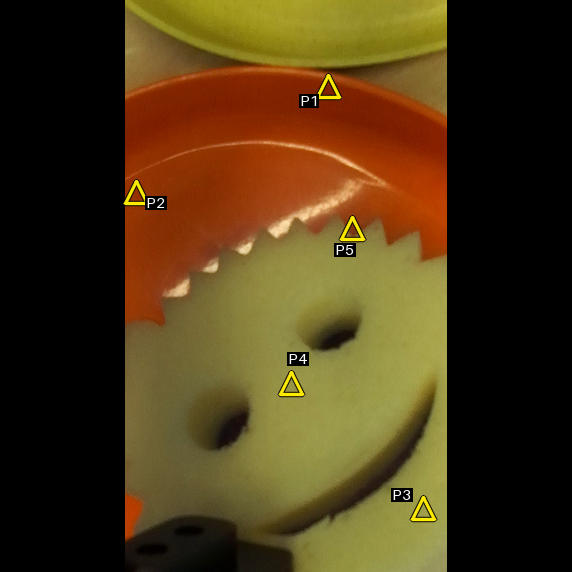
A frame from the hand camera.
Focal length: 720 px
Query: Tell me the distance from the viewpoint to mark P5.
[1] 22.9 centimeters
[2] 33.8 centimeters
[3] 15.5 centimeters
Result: [1] 22.9 centimeters
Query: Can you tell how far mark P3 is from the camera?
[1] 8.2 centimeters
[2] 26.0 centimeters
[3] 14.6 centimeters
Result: [3] 14.6 centimeters
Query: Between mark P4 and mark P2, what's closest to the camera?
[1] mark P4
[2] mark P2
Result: [1] mark P4
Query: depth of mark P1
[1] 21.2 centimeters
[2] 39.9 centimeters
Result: [1] 21.2 centimeters
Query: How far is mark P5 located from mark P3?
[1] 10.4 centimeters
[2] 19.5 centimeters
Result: [1] 10.4 centimeters
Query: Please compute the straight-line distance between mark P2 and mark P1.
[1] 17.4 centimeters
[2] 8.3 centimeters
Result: [2] 8.3 centimeters
